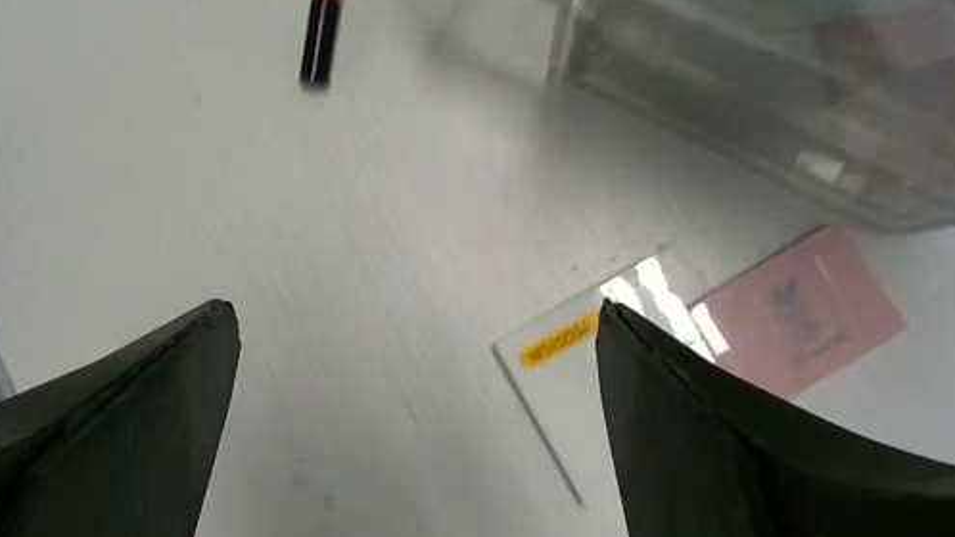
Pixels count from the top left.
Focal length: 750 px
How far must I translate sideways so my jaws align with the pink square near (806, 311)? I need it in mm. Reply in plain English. Measured sideways from the fingers, the position of the pink square near (806, 311) is 156 millimetres right.
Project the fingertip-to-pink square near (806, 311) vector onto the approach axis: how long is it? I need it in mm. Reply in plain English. Depth-wise, along the approach, the pink square near (806, 311) lies in front of the fingers by 92 millimetres.
